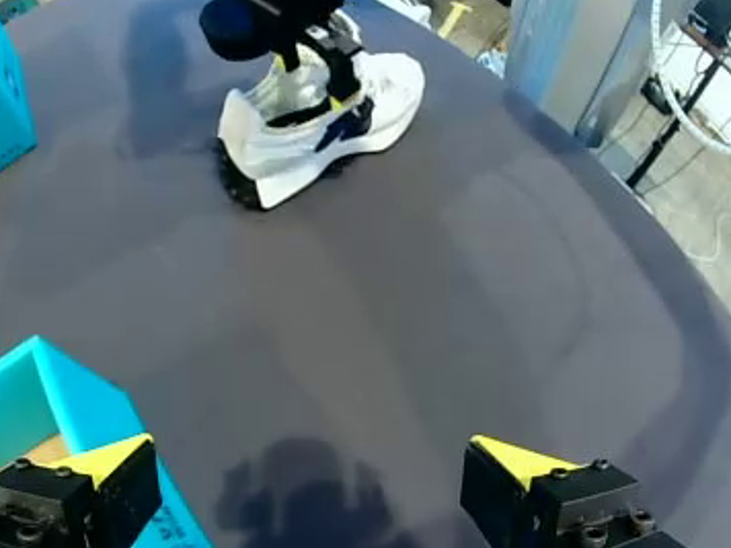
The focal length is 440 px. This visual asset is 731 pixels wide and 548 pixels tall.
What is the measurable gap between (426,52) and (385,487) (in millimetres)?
605

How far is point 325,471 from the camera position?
1.079ft

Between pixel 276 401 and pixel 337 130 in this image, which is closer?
pixel 276 401

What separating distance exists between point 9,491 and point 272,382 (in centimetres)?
31.4

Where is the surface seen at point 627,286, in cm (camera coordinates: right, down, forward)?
(31.1, 1.3, 44.6)

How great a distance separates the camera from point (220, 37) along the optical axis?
0.898ft

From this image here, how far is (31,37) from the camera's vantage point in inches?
24.81

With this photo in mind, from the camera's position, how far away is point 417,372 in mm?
378

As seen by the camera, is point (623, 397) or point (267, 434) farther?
point (623, 397)

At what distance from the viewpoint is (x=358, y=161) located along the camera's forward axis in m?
0.49

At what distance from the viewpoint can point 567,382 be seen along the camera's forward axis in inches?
15.15

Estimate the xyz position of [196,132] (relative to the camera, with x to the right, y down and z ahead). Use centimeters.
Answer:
(-20.9, -18.0, 49.5)

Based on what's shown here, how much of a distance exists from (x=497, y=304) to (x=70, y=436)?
0.38m

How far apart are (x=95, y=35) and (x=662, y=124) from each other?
2.68 m

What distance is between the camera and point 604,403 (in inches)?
14.88

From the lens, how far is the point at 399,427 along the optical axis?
0.35 metres

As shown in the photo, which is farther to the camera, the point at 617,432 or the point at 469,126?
the point at 469,126

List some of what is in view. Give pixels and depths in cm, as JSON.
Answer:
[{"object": "counter", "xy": [483, 292], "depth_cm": 42.3}, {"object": "white shoe", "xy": [323, 122], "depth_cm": 40.8}]
